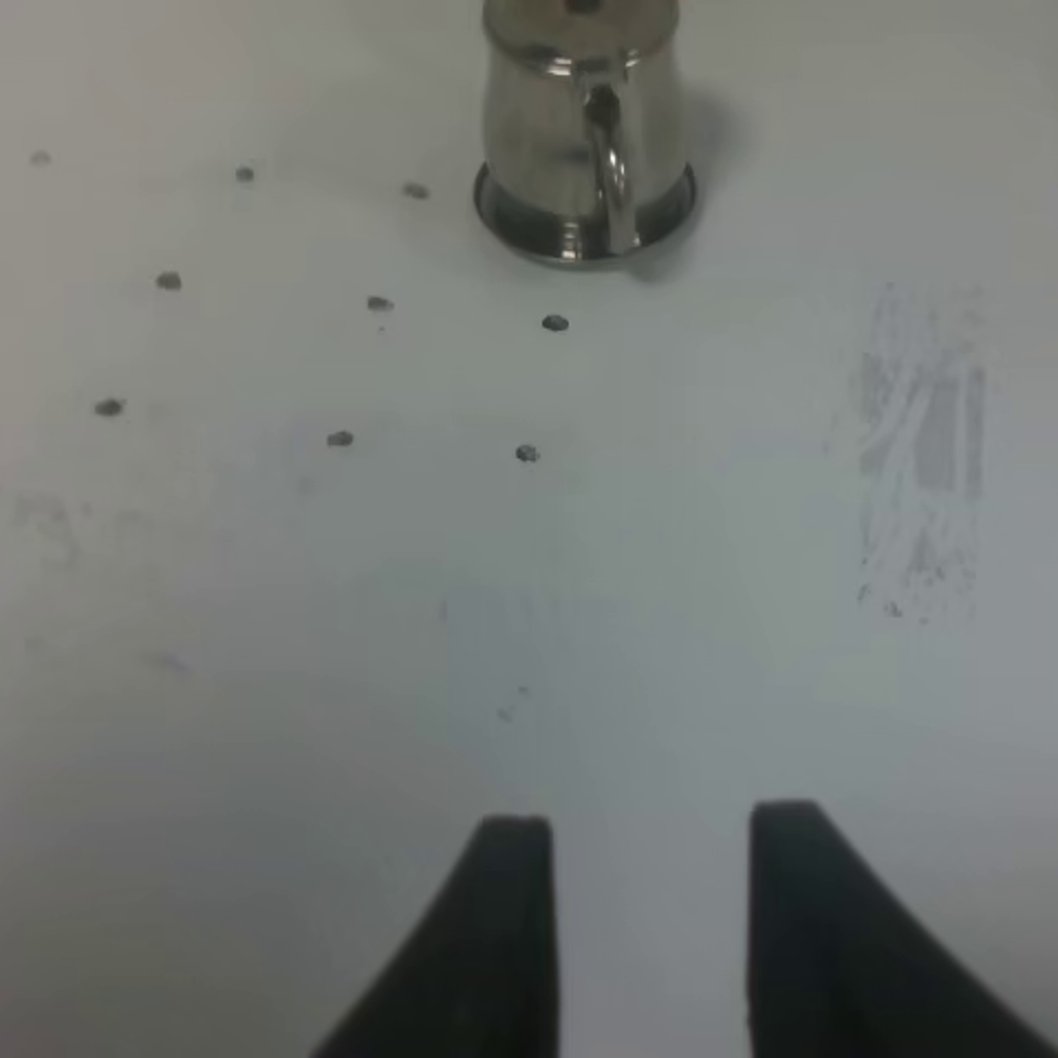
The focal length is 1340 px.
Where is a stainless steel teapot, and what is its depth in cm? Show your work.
Pixel: (585, 177)
Edge pixels: (483, 131), (686, 131)
Size in the image = 686 − 483 = 203 px
Real size ≈ 7.9 cm
Depth = focal length × real size / size in the image = 1340 × 7.9 / 203 = 52.1 cm
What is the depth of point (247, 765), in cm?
39.9
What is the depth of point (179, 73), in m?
0.604
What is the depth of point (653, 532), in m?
0.451
